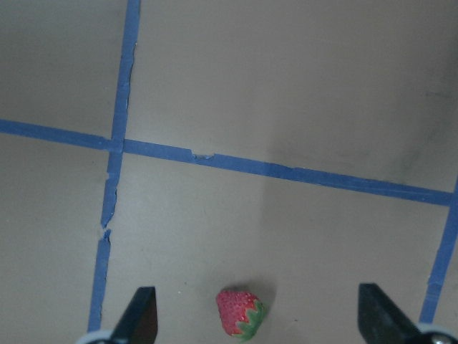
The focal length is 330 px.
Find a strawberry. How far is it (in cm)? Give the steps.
Position in the image: (242, 311)
Endpoints: (216, 298), (258, 326)
Size in pixels = √((258 − 216)² + (326 − 298)²) = 50 px
Real size ≈ 3.6 cm
Distance = focal length × real size ÷ size in pixels = 330 × 3.6 ÷ 50 = 23.8 cm
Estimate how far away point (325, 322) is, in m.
0.249
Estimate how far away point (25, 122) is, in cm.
24.2
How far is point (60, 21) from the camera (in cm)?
23.1
